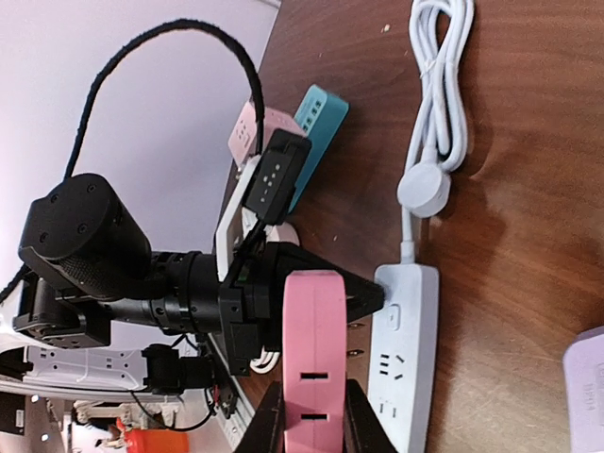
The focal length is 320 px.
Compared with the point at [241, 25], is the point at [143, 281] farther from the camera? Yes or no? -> No.
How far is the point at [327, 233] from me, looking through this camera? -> About 13.4 in.
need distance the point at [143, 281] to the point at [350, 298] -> About 5.6 in.
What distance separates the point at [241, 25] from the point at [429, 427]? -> About 29.4 in.
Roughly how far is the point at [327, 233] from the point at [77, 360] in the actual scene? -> About 15.6 in.
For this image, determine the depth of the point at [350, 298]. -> About 8.9 in.
